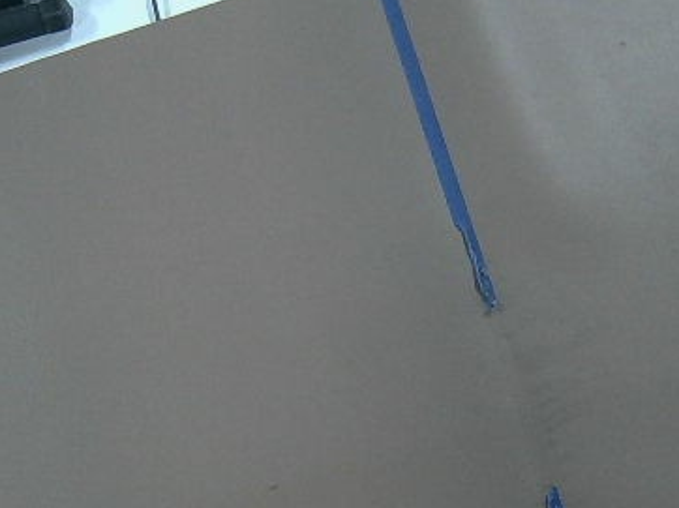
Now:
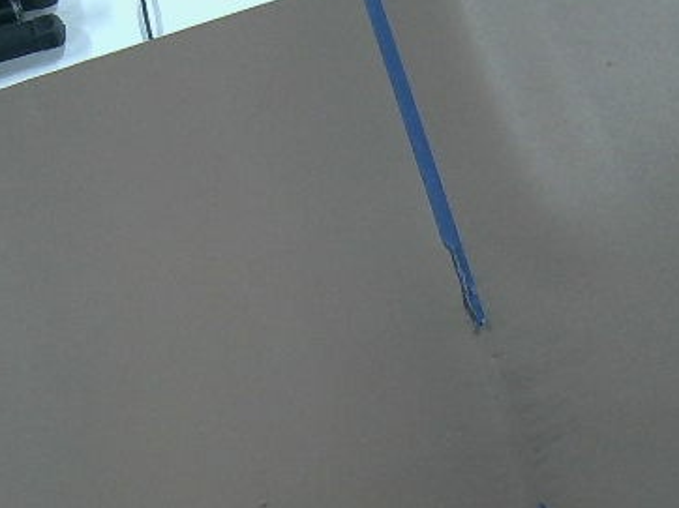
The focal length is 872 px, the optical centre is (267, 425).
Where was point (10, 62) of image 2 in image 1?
[16, 45]
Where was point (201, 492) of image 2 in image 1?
[210, 474]
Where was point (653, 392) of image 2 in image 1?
[666, 374]
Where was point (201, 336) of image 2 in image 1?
[210, 318]
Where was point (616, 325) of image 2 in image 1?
[628, 306]
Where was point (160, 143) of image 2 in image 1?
[168, 124]
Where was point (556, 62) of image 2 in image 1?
[568, 42]
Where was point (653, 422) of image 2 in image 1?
[666, 404]
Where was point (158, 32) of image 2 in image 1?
[165, 14]
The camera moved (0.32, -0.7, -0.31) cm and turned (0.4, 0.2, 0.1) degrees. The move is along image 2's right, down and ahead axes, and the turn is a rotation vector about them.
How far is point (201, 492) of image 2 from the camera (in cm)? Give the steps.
Match in image 1: (210, 474)
Lens distortion: small
With the camera's turn undone = (210, 474) rotated by (-0.4, -0.2, -0.1) degrees = (207, 480)
Disparity in y = 480 - 492 = -12 px
Pixels from centre = 480 - 425 = 55 px
Depth = (focal length × move down - pixels from centre × move ahead) / disparity = (872 × (-0.7) - 55 × (-0.31)) / (-12) = (-610.4 - (-17.05)) / (-12) = -593.35 / (-12) = 49.4 cm
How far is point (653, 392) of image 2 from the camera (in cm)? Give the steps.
Match in image 1: (666, 374)
Lens distortion: small
With the camera's turn undone = (666, 374) rotated by (-0.4, -0.2, -0.1) degrees = (662, 379)
Disparity in y = 379 - 392 = -13 px
Pixels from centre = 379 - 425 = -46 px
Depth = (focal length × move down - pixels from centre × move ahead) / disparity = (872 × (-0.7) - (-46) × (-0.31)) / (-13) = (-610.4 - 14.26) / (-13) = -624.66 / (-13) = 48.1 cm
